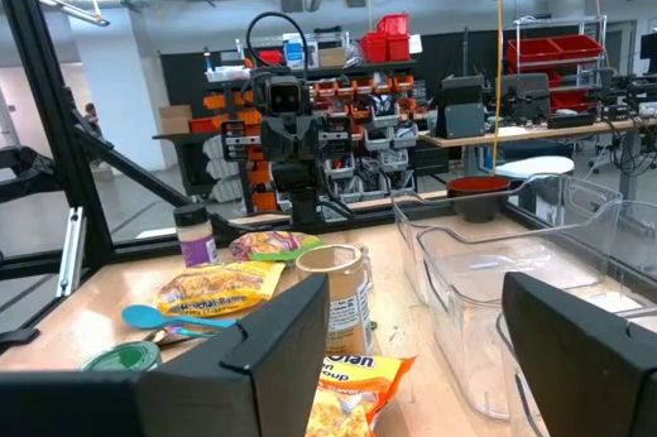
[INFO] the orange ramen packet at 358,382 forward offset from the jaw tips along the gripper's axis: 14.5 centimetres
[INFO] the orange ramen packet at 358,382 alignment move from the gripper axis: left 2.5 centimetres, down 16.6 centimetres
